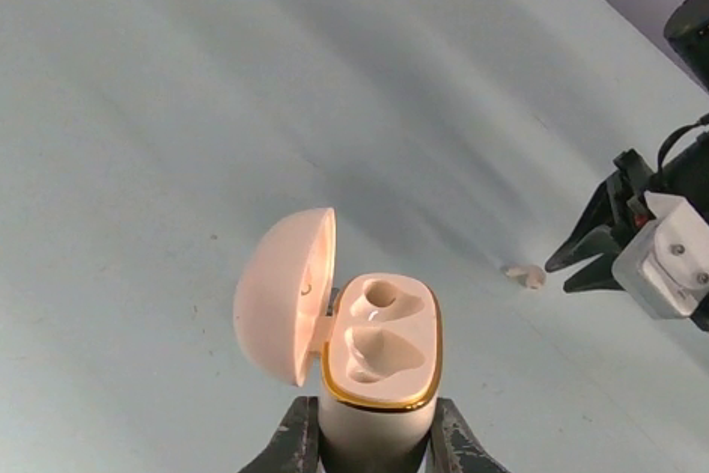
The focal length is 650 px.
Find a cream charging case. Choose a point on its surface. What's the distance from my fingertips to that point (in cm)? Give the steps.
Where the fingertips would meet: pixel (382, 414), depth ≈ 14.9 cm
Cream charging case: pixel (374, 341), depth ≈ 12.1 cm
Forward = object depth - fingertip depth = 12.1 - 14.9 = -2.8 cm
Right of the fingertips ≈ -0.1 cm
Down from the fingertips ≈ -1.7 cm
Distance = √(forward² + right² + down²) = √((-2.8)² + (-0.1)² + (-1.7)²) = 3.3 cm
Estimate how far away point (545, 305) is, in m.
0.51
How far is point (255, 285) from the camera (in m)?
0.12
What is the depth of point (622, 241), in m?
0.39
